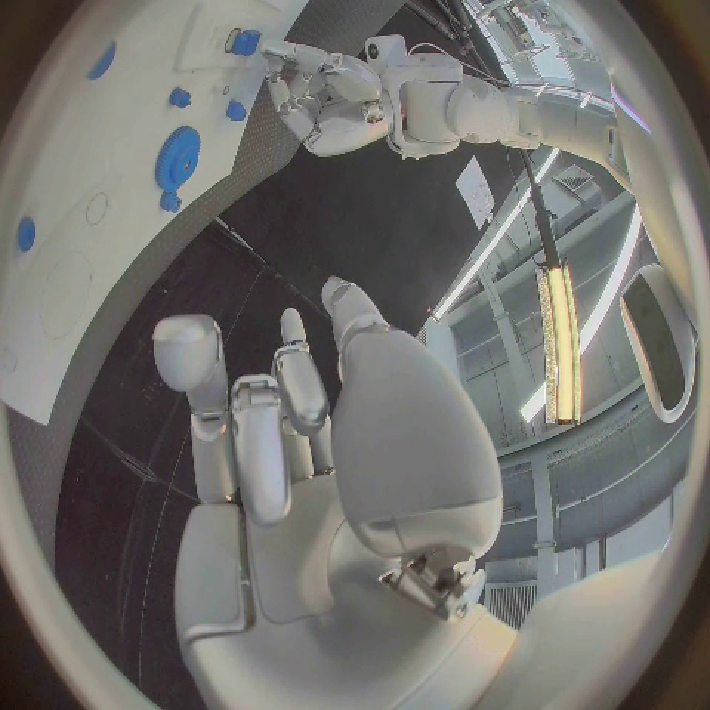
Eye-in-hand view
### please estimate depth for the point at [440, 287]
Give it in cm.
The distance from the camera to the point at [440, 287] is 113.2 centimetres.

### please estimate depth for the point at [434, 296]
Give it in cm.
The distance from the camera to the point at [434, 296] is 115.7 centimetres.

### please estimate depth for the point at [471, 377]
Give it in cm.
The distance from the camera to the point at [471, 377] is 243.3 centimetres.

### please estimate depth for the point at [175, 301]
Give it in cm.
The distance from the camera to the point at [175, 301] is 57.5 centimetres.

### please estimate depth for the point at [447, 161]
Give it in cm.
The distance from the camera to the point at [447, 161] is 77.1 centimetres.

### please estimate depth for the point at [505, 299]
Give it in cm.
The distance from the camera to the point at [505, 299] is 218.6 centimetres.

